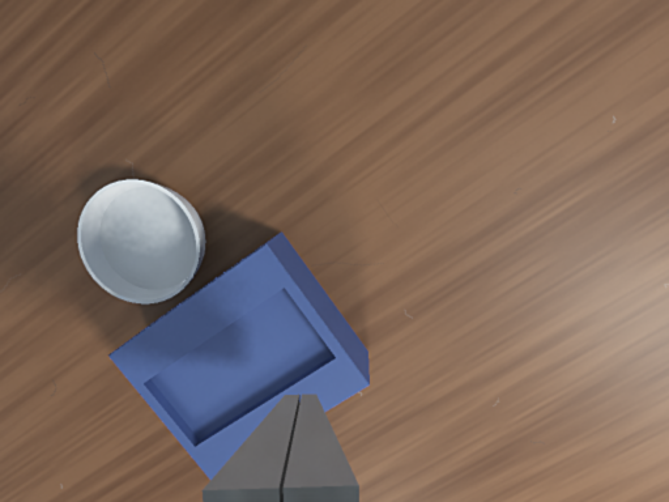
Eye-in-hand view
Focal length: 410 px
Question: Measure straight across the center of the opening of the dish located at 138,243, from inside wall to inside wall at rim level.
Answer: 58 millimeters

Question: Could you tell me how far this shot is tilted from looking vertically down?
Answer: 12°

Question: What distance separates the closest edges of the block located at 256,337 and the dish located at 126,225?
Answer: 5 millimeters

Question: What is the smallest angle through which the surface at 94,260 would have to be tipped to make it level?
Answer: 80°

